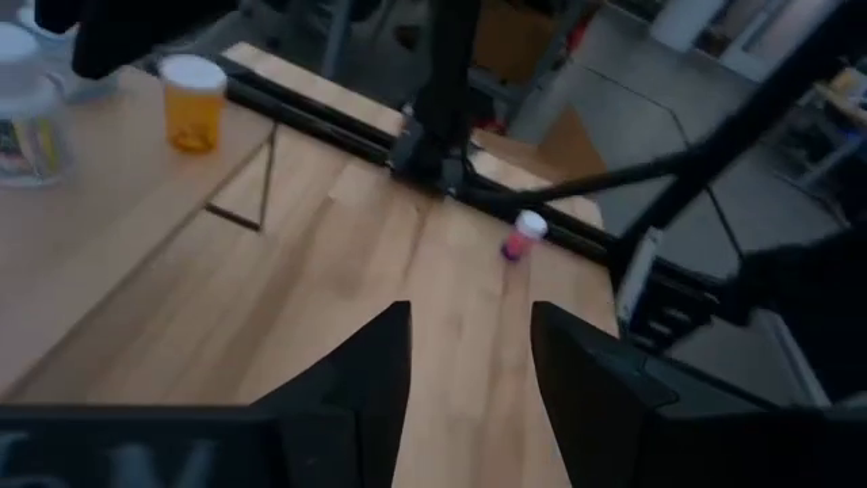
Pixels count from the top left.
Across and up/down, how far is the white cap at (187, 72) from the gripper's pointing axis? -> Left: 20.7 centimetres; up: 6.8 centimetres.
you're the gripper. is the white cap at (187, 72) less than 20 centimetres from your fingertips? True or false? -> False.
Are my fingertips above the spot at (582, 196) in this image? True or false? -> False.
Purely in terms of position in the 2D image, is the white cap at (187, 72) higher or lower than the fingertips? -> Higher.
